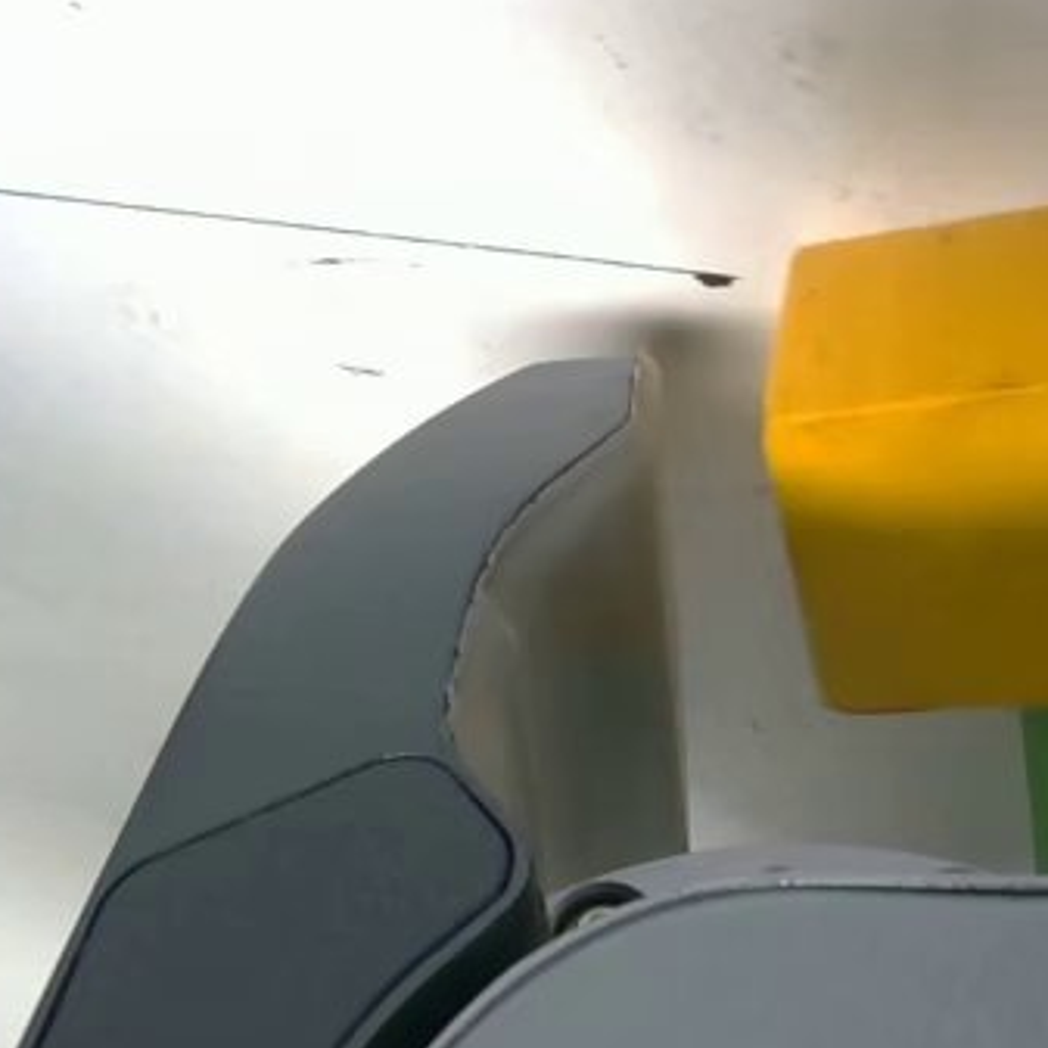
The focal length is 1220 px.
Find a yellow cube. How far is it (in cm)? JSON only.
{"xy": [993, 449], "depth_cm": 10.9}
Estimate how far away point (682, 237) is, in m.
0.146
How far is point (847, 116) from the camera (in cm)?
13.4
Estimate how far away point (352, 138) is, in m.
0.147
